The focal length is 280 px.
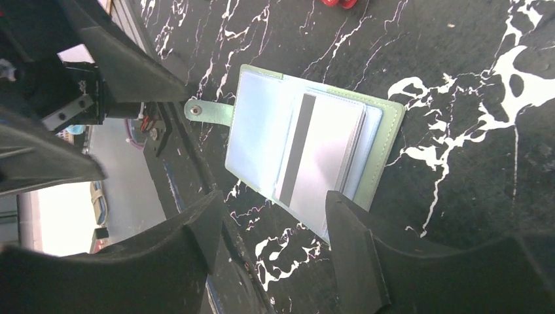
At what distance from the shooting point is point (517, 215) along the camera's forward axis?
0.415 ft

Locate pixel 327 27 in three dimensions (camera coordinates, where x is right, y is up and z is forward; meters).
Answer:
(0.035, 0.093, 0.198)

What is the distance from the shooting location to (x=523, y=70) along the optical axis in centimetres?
12.3

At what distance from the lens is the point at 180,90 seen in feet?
0.73

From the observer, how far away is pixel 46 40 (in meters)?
0.20

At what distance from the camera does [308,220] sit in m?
0.20

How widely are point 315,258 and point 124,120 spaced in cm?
52.0

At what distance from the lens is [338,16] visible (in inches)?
7.53

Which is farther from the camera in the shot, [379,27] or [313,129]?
[313,129]

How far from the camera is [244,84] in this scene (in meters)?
0.26

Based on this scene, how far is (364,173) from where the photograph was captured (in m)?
0.18

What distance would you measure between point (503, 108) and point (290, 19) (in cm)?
16.0

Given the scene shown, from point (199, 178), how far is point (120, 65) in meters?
0.17

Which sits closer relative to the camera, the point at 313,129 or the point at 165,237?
the point at 165,237

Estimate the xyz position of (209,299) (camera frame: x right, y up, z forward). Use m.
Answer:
(-0.082, -0.167, 0.338)

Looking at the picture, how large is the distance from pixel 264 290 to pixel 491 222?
0.645ft

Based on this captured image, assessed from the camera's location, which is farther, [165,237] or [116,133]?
[116,133]

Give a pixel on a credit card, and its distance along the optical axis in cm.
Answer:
(321, 163), 19.3 cm
